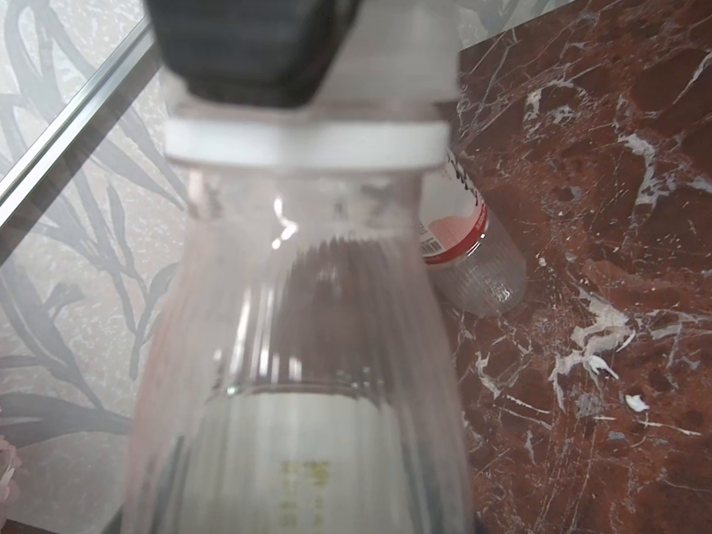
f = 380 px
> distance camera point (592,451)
29.2 centimeters.
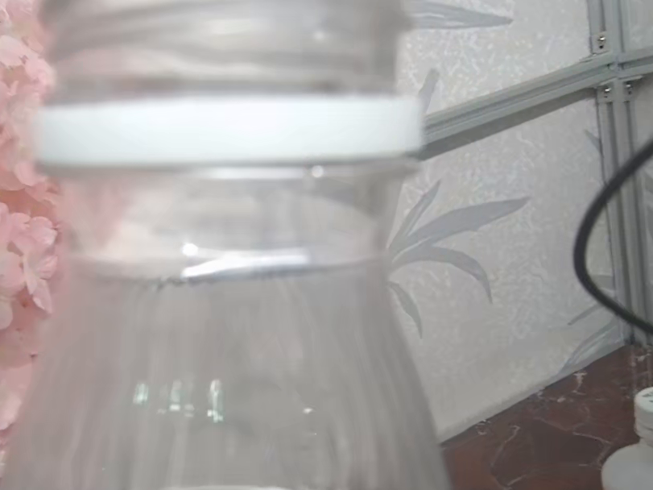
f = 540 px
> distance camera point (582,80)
84.8 centimeters.
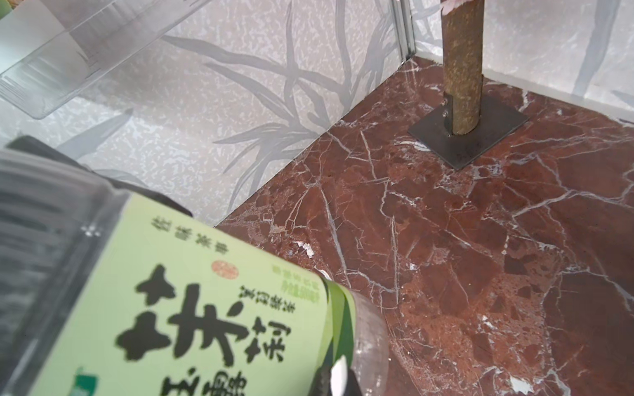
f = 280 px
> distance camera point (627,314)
26.9 centimeters.
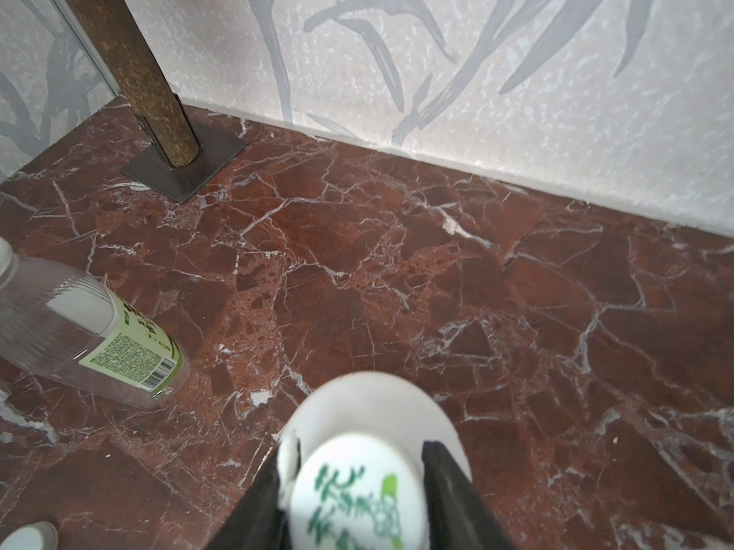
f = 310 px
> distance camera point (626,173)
42.0 centimeters.
